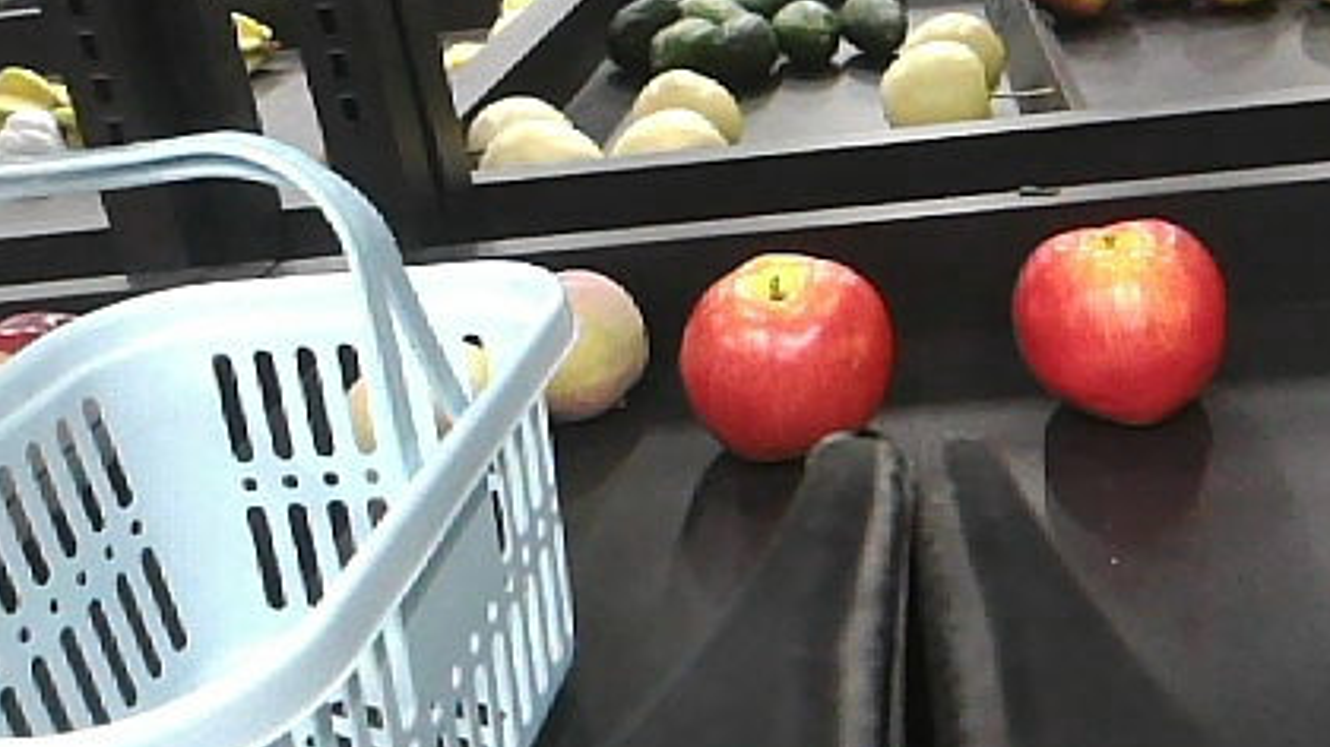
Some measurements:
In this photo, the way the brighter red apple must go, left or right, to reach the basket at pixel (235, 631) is left.
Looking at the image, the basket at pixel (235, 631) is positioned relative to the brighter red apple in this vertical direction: down.
